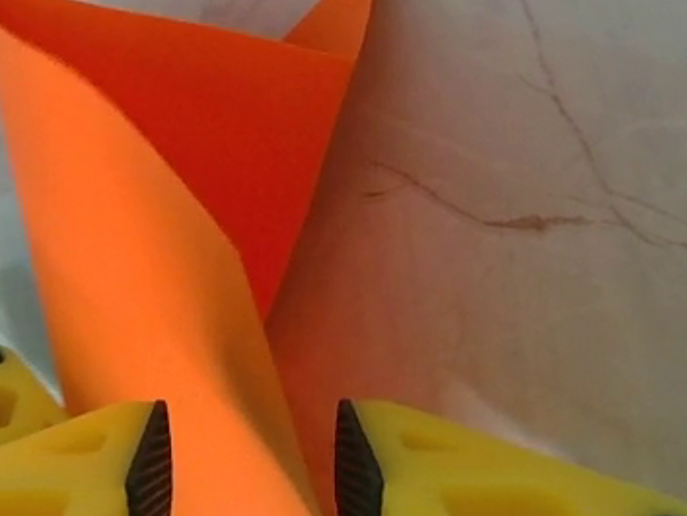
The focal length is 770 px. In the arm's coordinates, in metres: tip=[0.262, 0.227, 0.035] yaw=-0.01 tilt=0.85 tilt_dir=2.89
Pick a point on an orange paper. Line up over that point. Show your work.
Orange paper: pixel (168, 139)
Where the gripper would land: (393, 356)
Error right in the picture: about -0.010 m
Error up in the picture: about 0.036 m
Picture right, in the arm's axes = (cos(yaw), sin(yaw)) = (cos(-0.01), sin(-0.01)) = (1.000, -0.010)
Picture up, in the arm's axes = (-sin(yaw), cos(yaw)) = (0.010, 1.000)
Move = error right * picture right + error up * picture up = -0.010 * (1.000, -0.010) + 0.036 * (0.010, 1.000) = (-0.010, 0.036) m
Target = tip + move = (0.262, 0.227) + (-0.010, 0.036) = (0.252, 0.263) m
Length of the move = sqrt((-0.010)^2 + 0.036^2) = 0.037 m
Already lined up (within 0.02 m)? 0.037 >= 0.02, so no
